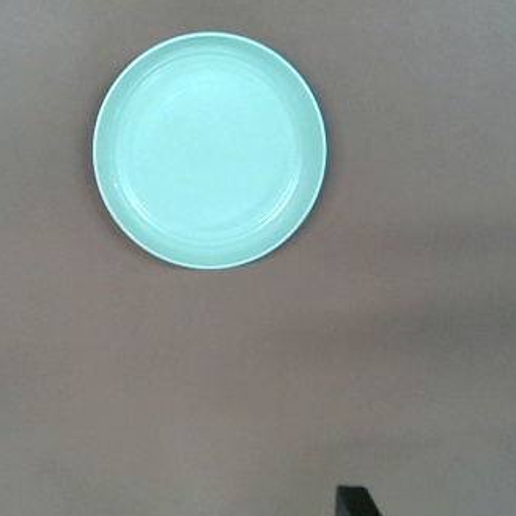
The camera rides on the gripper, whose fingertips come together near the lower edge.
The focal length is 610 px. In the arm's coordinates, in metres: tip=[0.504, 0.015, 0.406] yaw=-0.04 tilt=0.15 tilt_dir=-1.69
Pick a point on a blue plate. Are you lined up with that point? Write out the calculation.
Blue plate: at (210, 145)
Where the gripper would land: (190, 228)
Error right in the image ≈ 0.018 m
Error up in the image ≈ 0.074 m
Image right, in the arm's axes = (cos(yaw), sin(yaw)) = (cos(-0.04), sin(-0.04)) = (0.999, -0.040)
Image up, in the arm's axes = (-sin(yaw), cos(yaw)) = (0.040, 0.999)
Move = error right * image right + error up * image up = 0.018 * (0.999, -0.040) + 0.074 * (0.040, 0.999) = (0.021, 0.073) m
New position = tip + move = (0.504, 0.015) + (0.021, 0.073) = (0.525, 0.088) m
Distance to move = sqrt(0.021^2 + 0.073^2) = 0.076 m
Lined up (within 0.02 m)? 0.076 >= 0.02, so no
